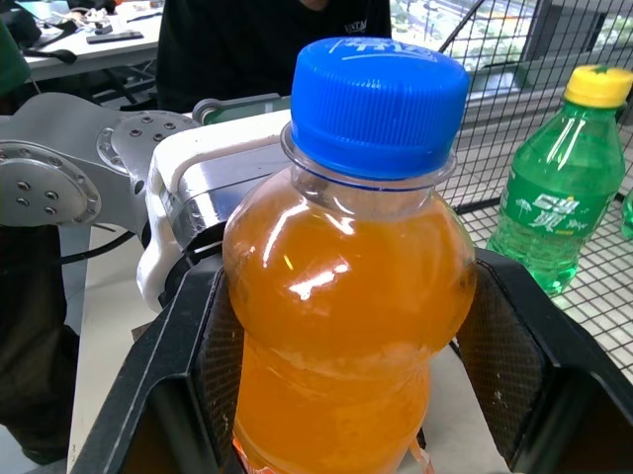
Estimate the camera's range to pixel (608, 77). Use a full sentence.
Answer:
Pixel (608, 77) appears at a camera distance of 0.204 m.
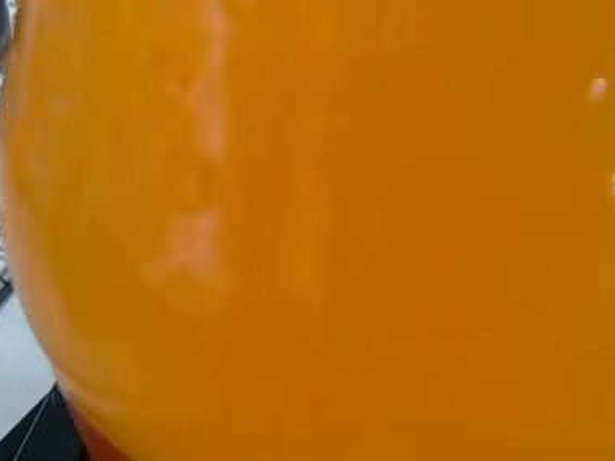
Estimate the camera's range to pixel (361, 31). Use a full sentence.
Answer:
Pixel (361, 31) appears at a camera distance of 0.043 m.
